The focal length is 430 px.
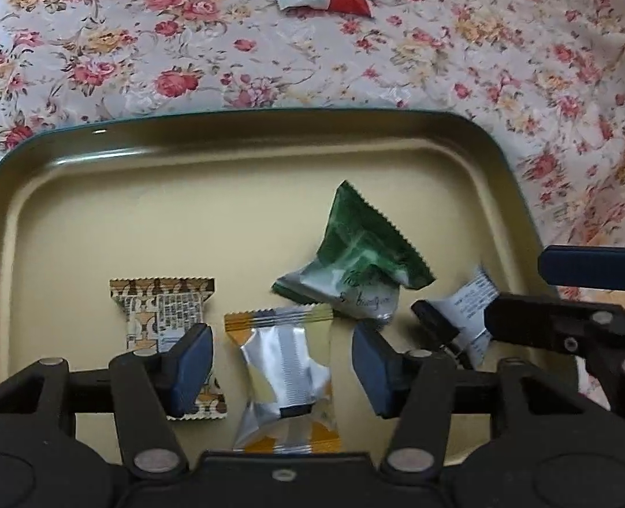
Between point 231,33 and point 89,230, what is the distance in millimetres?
161

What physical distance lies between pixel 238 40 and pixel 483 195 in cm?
19.4

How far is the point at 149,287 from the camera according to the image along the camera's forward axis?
0.197 metres

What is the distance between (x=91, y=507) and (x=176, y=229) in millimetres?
186

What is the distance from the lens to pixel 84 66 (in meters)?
0.227

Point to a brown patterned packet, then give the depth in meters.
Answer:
(161, 312), 0.189 meters

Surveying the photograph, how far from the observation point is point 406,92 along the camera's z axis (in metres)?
0.268

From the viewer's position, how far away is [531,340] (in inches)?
5.33

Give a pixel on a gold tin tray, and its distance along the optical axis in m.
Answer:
(223,118), 0.228 m

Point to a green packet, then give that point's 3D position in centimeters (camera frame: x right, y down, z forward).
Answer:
(363, 254), at (2.5, 0.0, 21.0)

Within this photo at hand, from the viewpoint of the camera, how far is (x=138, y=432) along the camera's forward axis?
6.6cm

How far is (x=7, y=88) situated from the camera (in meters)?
0.209

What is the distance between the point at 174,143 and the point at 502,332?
19.4 centimetres

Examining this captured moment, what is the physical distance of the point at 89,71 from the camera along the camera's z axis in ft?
0.742

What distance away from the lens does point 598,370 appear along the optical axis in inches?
4.03

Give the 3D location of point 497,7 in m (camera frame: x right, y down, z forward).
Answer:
(0.190, -0.243, 0.353)

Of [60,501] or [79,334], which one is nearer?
[60,501]

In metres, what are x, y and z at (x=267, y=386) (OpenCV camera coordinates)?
(-0.019, 0.057, 0.178)

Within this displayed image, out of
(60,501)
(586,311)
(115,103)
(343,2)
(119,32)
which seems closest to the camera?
(60,501)

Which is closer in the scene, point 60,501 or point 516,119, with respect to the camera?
point 60,501
